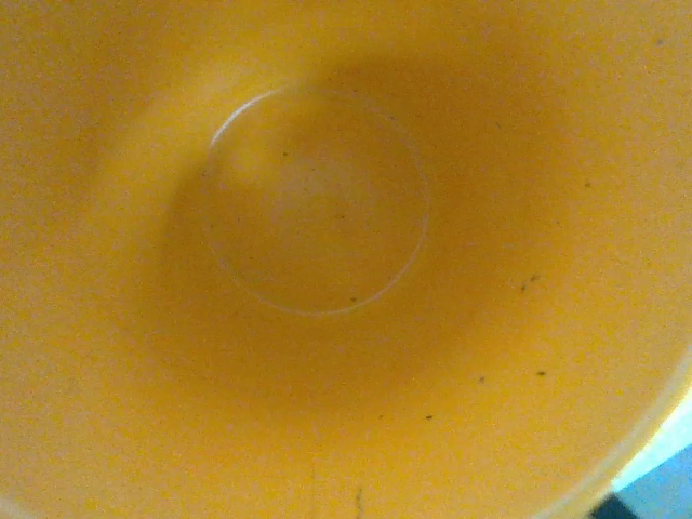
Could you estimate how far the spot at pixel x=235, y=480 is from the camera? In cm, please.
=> around 5.7cm
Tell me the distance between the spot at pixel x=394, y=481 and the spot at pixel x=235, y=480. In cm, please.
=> around 2.3cm
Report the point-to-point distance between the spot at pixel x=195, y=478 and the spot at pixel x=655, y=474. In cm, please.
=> around 14.7cm
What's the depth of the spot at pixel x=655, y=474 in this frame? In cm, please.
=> around 13.4cm
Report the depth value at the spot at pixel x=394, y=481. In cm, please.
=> around 6.2cm
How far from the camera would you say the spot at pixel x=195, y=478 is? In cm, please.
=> around 5.7cm
